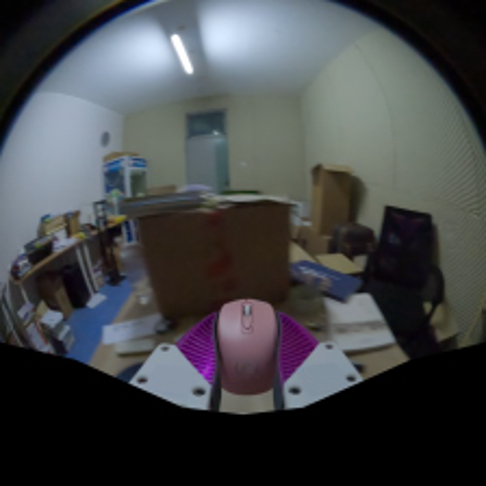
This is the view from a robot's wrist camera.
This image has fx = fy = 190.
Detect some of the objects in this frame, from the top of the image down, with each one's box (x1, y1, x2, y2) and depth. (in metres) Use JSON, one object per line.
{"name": "door", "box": [187, 135, 228, 193], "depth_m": 3.455}
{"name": "blue white display cabinet", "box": [104, 156, 148, 243], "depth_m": 2.715}
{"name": "large brown cardboard box", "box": [310, 165, 351, 234], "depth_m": 1.863}
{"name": "large brown cardboard box", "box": [139, 202, 291, 319], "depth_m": 0.480}
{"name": "large brown cardboard box", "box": [297, 226, 332, 256], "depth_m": 2.229}
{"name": "open white book", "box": [323, 293, 395, 351], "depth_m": 0.409}
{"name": "white paper sheet", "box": [87, 293, 106, 308], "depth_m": 1.675}
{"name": "white paper sheet", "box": [102, 315, 161, 345], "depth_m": 0.463}

